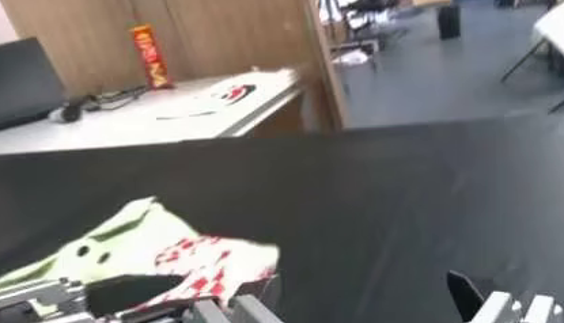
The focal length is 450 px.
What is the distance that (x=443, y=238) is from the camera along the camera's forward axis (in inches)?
15.51

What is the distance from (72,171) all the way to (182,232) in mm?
554

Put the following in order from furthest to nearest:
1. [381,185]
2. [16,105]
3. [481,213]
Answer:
[16,105], [381,185], [481,213]

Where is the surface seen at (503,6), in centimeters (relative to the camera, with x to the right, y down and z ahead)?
(301.6, -212.5, 578.1)

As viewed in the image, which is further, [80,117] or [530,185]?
[80,117]

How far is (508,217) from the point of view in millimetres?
390

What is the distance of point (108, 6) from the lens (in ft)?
5.893

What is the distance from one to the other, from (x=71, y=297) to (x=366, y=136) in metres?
0.476

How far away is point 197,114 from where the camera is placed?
1.096 m

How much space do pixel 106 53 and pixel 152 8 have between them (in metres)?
0.330

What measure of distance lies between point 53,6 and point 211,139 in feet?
4.638

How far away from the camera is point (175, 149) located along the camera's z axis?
88.5 cm

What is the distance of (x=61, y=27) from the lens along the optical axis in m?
1.953

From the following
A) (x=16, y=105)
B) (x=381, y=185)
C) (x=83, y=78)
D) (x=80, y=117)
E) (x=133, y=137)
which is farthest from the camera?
(x=83, y=78)

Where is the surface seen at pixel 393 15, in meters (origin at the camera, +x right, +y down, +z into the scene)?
(1.759, -2.288, 6.902)

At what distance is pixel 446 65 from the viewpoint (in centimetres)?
389.9

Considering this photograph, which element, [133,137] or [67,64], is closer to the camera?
[133,137]

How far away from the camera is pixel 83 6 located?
6.071ft

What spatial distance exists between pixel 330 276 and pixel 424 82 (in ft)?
11.600

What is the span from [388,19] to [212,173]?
6.737m

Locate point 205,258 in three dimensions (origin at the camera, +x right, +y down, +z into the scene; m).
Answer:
(-0.069, 0.090, 0.423)

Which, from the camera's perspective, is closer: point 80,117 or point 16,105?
point 80,117

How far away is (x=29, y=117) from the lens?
5.486ft
